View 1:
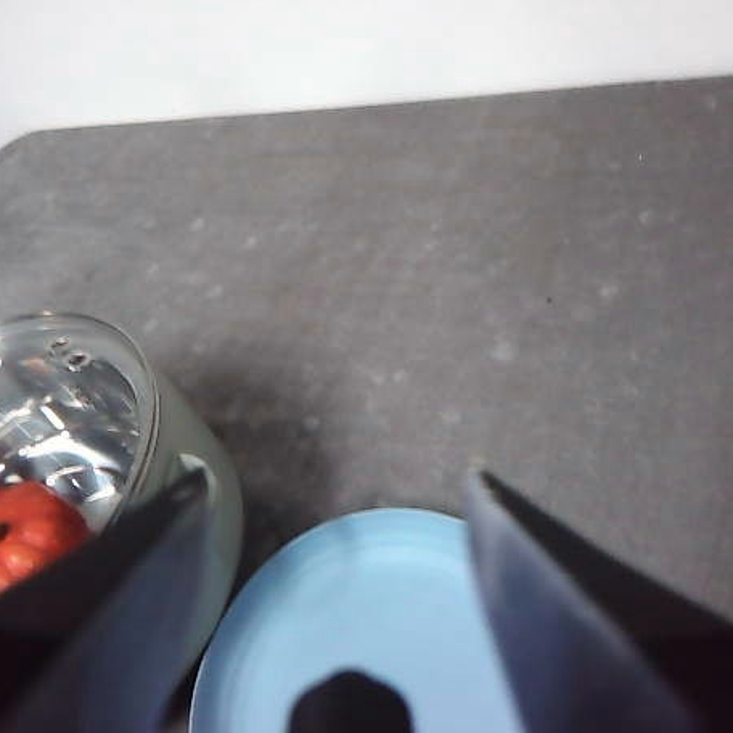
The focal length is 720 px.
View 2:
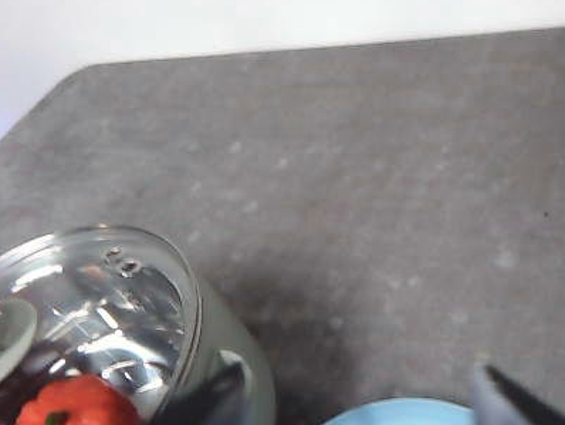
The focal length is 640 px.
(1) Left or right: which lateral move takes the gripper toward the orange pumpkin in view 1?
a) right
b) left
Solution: b
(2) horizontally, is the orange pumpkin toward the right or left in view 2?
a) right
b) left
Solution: b
